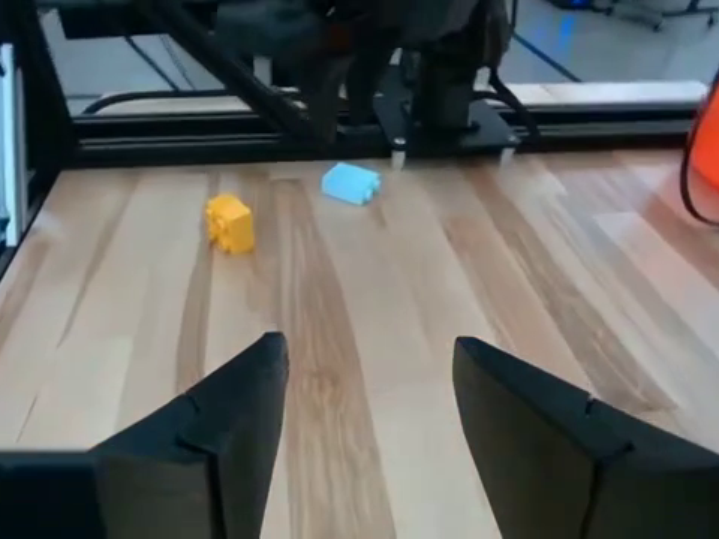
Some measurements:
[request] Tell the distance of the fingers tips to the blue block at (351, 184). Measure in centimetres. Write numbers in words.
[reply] thirty-one centimetres
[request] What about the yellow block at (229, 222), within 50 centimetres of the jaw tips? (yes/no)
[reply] yes
